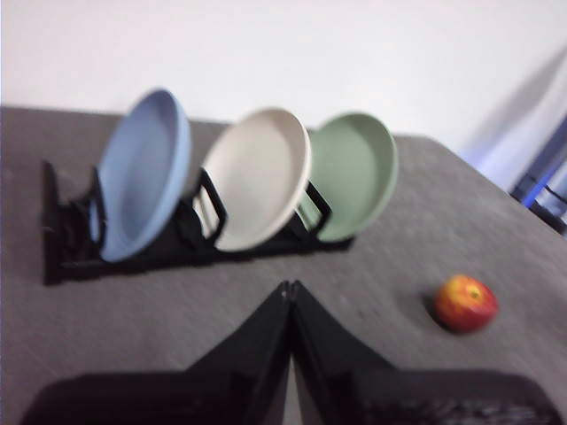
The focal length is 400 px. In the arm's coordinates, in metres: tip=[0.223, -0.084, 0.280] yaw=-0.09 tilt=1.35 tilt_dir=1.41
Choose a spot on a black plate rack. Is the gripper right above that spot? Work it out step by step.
Black plate rack: pixel (72, 257)
Going straight down, the gripper lands: below the picture
Gap right in the picture: about -0.168 m
Gap up in the picture: about 0.240 m
Picture right, in the arm's axes = (cos(yaw), sin(yaw)) = (cos(-0.09), sin(-0.09)) = (0.996, -0.090)
Picture up, in the arm's axes = (-sin(yaw), cos(yaw)) = (0.090, 0.996)
Move = gap right * picture right + gap up * picture up = -0.168 * (0.996, -0.090) + 0.240 * (0.090, 0.996) = (-0.146, 0.254) m
New position = tip + move = (0.223, -0.084) + (-0.146, 0.254) = (0.077, 0.170) m
Length of the move = sqrt((-0.146)^2 + 0.254^2) = 0.293 m
Lined up (within 0.02 m)? 0.293 >= 0.02, so no
